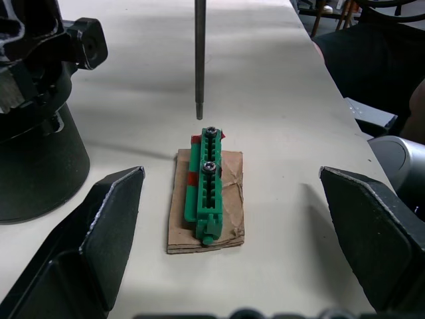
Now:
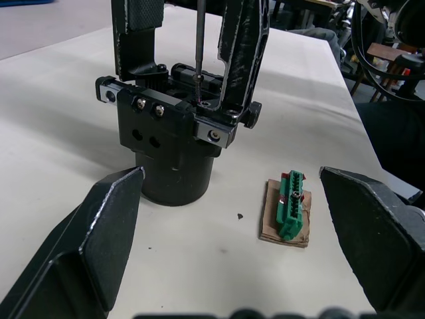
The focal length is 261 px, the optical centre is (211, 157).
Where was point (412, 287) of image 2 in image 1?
on the gripper
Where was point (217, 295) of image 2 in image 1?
out of view
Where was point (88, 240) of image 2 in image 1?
on the gripper
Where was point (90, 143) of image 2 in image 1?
out of view
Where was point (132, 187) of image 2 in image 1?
on the gripper
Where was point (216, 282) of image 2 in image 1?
out of view
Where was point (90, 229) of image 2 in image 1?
on the gripper
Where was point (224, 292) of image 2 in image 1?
out of view
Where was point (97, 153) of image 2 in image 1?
out of view
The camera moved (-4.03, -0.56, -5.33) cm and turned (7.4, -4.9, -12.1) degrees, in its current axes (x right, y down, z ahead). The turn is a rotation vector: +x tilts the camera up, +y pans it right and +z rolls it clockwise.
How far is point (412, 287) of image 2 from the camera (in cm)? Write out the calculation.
Same point in image 1: it moves with the camera, so can't triangulate
Depth by eye ≈ 5.8 cm
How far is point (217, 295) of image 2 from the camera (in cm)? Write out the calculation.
Same point in image 1: out of view, so can't triangulate
Depth by eye ≈ 11.5 cm
